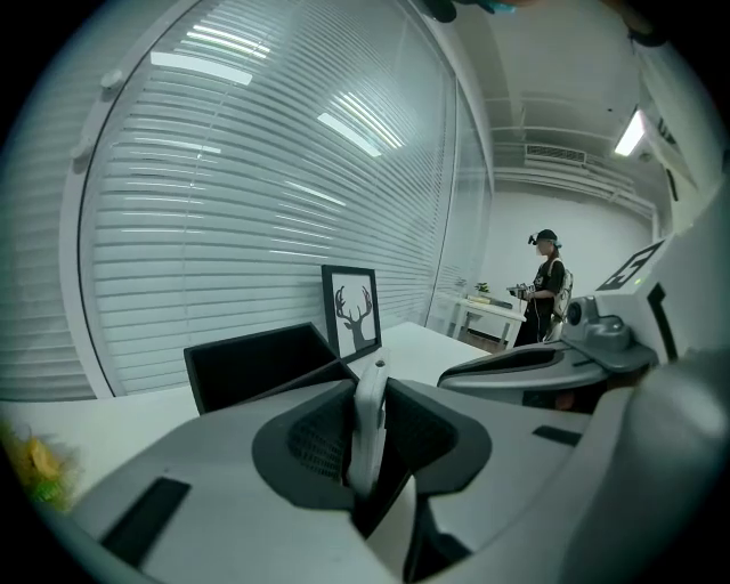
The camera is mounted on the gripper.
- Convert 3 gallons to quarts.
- 12 quarts
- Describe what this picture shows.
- A fisheye view from a gripper shows a white room with large blinds, a table holding a black container and a framed picture, and a person standing in the background.
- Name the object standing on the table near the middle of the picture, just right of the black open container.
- A framed deer picture
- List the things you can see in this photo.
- There are window blinds, a framed deer picture, a black open box, white tables, a person with a backpack, ceiling lights and grey gripper parts.
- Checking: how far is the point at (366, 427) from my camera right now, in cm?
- 8.6cm
